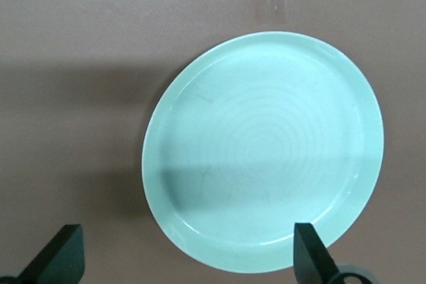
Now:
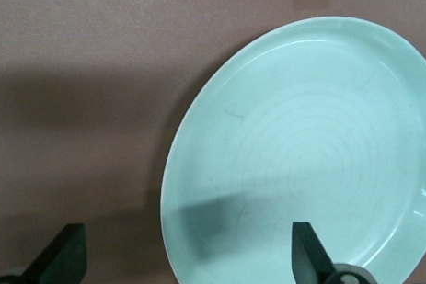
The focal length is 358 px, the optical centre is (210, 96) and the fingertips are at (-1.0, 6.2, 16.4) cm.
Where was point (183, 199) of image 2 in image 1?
[160, 161]
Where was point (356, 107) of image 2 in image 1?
[305, 102]
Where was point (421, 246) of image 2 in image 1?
[352, 217]
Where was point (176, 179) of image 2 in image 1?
[155, 144]
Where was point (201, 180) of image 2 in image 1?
[175, 146]
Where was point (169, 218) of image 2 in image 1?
[150, 173]
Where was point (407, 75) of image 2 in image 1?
[347, 81]
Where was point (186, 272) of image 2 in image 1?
[162, 214]
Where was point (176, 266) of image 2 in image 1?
[155, 212]
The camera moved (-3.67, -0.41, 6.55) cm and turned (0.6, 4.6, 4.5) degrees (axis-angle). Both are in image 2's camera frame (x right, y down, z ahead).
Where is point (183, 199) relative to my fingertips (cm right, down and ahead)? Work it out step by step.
In image 1: (160, 161)
Lens distortion: small
With the camera's turn undone = (160, 161) rotated by (-0.6, -4.6, -4.5) degrees = (136, 171)
Parallax in x = 136 - 183 = -47 px
Pixels from centre = 136 - 210 = -74 px
Depth = (focal length × move right - pixels from centre × move ahead) / parallax = (358 × (-3.67) - (-74) × 6.55) / (-47) = (-1313.86 - (-484.7)) / (-47) = -829.16 / (-47) = 17.6 cm
Right of the camera = (x - centre x) × depth / focal length = (183 - 210) × 17.6 / 358 = -1.3 cm
Down from the camera = (y - centre y) × depth / focal length = (199 - 96) × 17.6 / 358 = 5.1 cm
From the fingertips = (right, down, depth) - fingertips = (-1.3, 5.1, 17.6) - (-1.0, 6.2, 16.4) = (-0.3, -1.1, 1.2) cm
Between the fingers? maybe
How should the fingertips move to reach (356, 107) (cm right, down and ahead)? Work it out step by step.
In image 1: (305, 102)
Lens distortion: small
With the camera's turn undone = (305, 102) rotated by (-0.6, -4.6, -4.5) degrees = (275, 99)
Parallax in x = 275 - 356 = -81 px
Pixels from centre = 275 - 210 = 65 px
Depth = (focal length × move right - pixels from centre × move ahead) / parallax = (358 × (-3.67) - 65 × 6.55) / (-81) = (-1313.86 - 425.75) / (-81) = -1739.61 / (-81) = 21.5 cm
Right of the camera = (x - centre x) × depth / focal length = (356 - 210) × 21.5 / 358 = 8.8 cm
Down from the camera = (y - centre y) × depth / focal length = (107 - 96) × 21.5 / 358 = 0.7 cm
From the fingertips = (right, down, depth) - fingertips = (8.8, 0.7, 21.5) - (-1.0, 6.2, 16.4) = (9.8, -5.5, 5.1) cm
Between the fingers? no
